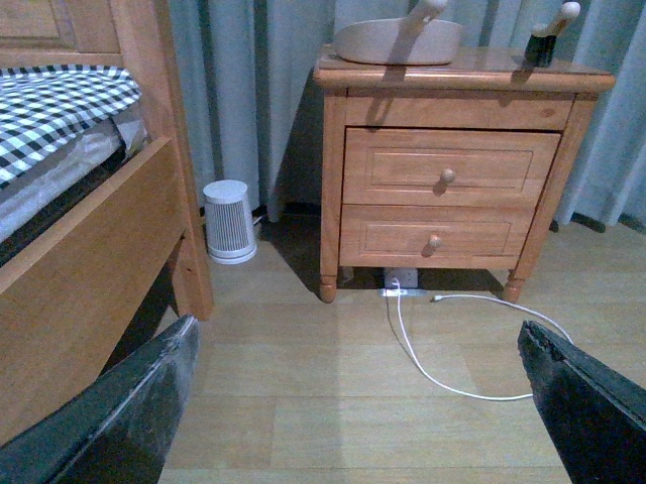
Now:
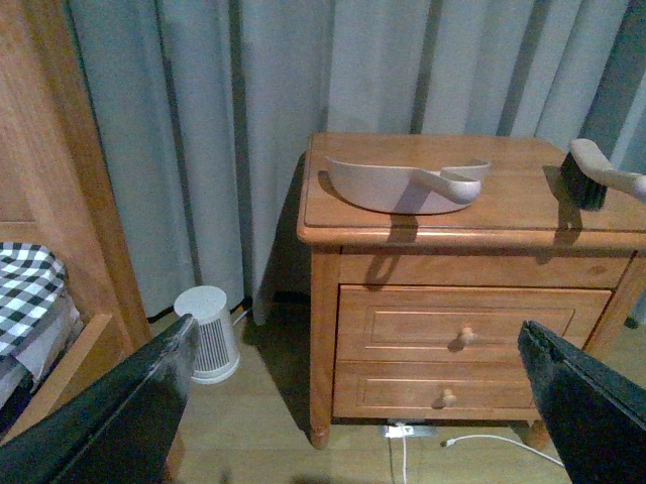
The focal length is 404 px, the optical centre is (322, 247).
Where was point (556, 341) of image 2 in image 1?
on the gripper
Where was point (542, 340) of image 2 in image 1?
on the gripper
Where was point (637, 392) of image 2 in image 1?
on the gripper
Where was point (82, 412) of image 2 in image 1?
on the gripper
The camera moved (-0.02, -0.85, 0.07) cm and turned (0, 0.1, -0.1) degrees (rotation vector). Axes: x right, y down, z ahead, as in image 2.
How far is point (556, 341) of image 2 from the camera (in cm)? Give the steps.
In image 1: it moves with the camera, so can't triangulate
Depth by eye ~ 8.9 cm
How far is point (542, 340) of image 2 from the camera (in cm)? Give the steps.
In image 1: it moves with the camera, so can't triangulate
Depth by eye ~ 9.3 cm
